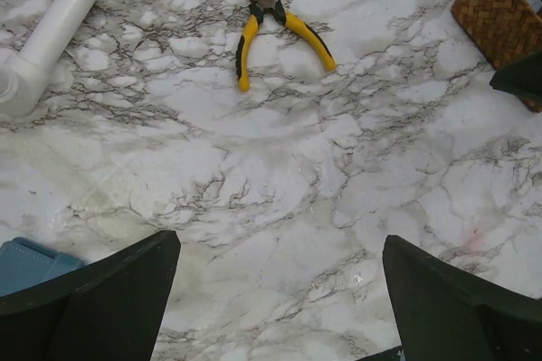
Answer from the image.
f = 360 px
Input: Find the left/right offset of the small blue card holder at [29, 263] relative to the tips of the gripper.
A: right: 8.6 inches B: left: 8.6 inches
Output: B
Input: How far does the TCP still need to travel forward to reach the level of the small blue card holder at [29, 263]?
A: 2.7 inches B: 5.7 inches
Output: A
